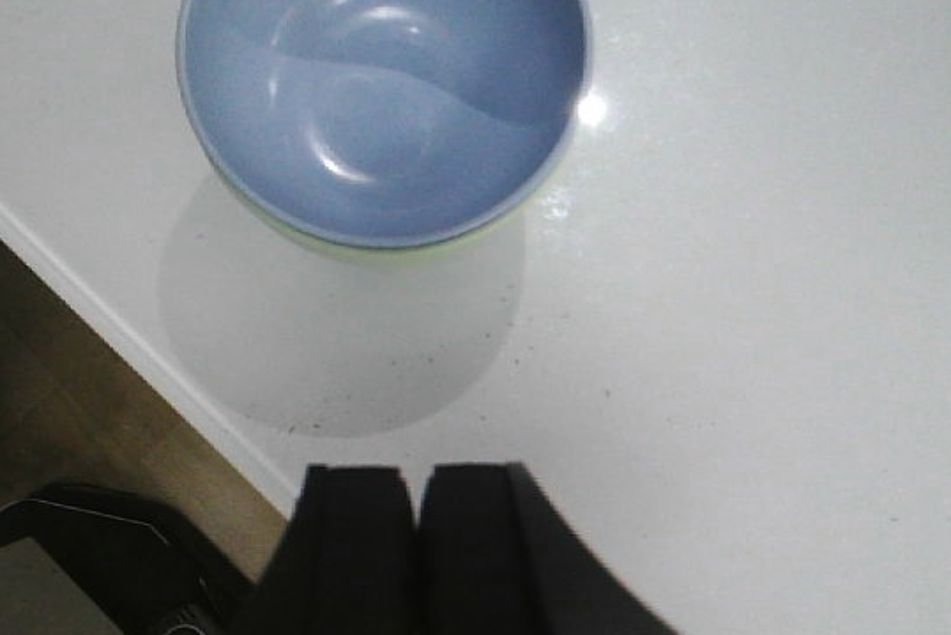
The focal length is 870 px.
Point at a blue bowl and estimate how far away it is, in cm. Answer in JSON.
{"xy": [384, 43], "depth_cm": 34.1}
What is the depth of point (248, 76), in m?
0.315
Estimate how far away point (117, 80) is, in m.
0.365
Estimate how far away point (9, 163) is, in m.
0.352
